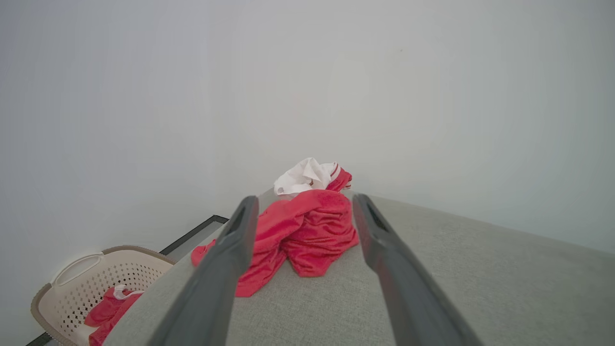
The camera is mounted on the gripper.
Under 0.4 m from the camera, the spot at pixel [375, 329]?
yes
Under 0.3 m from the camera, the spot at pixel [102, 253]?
no
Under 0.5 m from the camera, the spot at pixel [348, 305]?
yes
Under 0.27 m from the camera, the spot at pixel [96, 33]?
no
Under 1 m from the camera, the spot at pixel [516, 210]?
yes
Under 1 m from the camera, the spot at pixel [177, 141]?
yes
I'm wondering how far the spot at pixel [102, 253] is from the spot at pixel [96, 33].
about 0.527 m
